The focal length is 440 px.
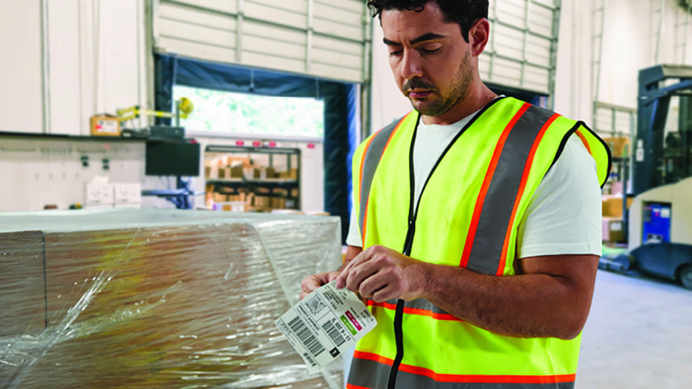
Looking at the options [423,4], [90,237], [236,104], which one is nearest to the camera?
[423,4]

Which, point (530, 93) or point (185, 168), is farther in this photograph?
point (530, 93)

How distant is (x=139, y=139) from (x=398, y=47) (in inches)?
152

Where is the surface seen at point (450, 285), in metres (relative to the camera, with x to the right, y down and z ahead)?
(0.19, 0.16, 0.79)

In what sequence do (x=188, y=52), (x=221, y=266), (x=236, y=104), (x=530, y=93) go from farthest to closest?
1. (x=530, y=93)
2. (x=236, y=104)
3. (x=188, y=52)
4. (x=221, y=266)

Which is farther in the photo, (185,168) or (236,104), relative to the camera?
(236,104)

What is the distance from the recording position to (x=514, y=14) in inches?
316

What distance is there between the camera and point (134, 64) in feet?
14.8

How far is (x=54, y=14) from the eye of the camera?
4043 mm

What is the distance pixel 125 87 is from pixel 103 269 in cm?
357

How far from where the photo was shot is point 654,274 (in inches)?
222

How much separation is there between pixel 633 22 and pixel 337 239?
427 inches

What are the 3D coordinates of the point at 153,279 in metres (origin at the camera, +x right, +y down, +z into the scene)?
(-0.68, 0.30, 1.56)

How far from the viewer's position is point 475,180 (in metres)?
0.88

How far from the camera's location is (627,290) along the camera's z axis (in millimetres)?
5125

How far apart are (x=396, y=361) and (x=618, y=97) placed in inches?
428

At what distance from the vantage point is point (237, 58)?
5.32m

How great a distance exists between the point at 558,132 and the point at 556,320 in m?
0.35

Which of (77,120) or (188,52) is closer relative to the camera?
(77,120)

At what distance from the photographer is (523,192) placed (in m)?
0.83

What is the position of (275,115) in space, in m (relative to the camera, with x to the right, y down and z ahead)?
(-1.09, -1.21, 6.84)

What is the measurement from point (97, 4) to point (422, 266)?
4.71m

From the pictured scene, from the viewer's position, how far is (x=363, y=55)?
21.0 ft
